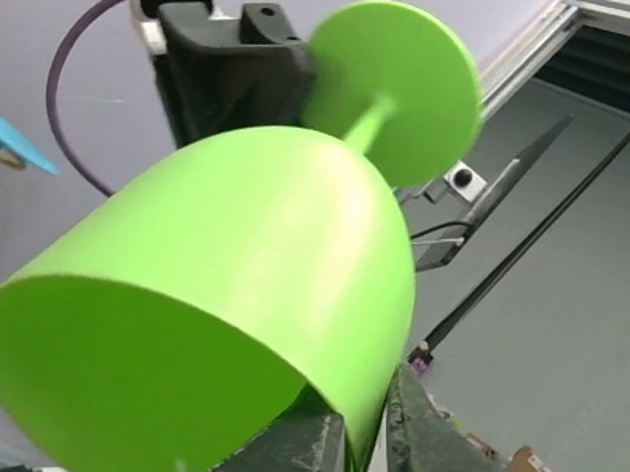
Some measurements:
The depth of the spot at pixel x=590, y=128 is 3148 mm.
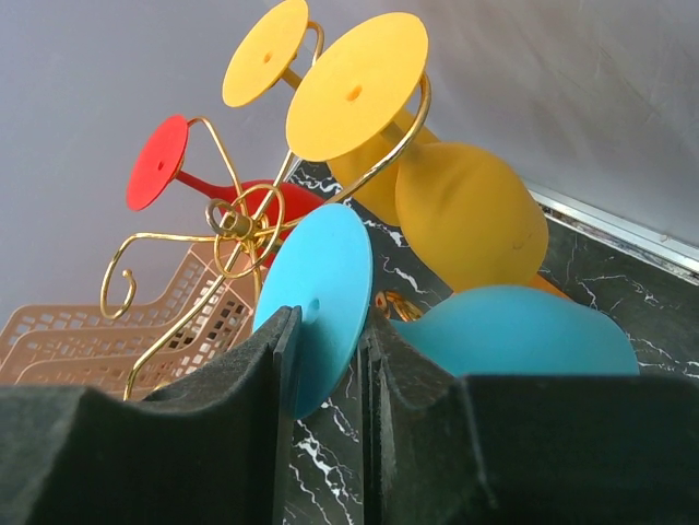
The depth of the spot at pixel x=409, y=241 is 271 mm.
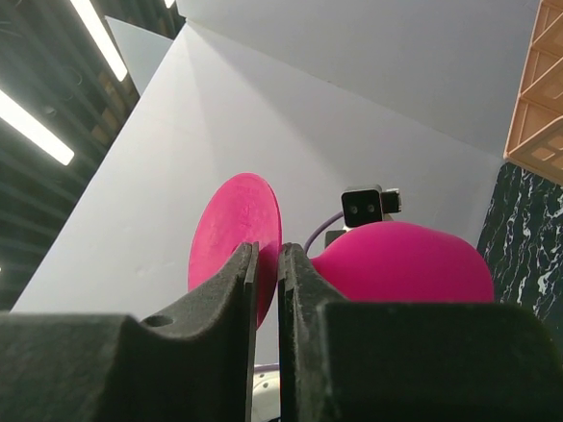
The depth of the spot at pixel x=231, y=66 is 1020 mm.
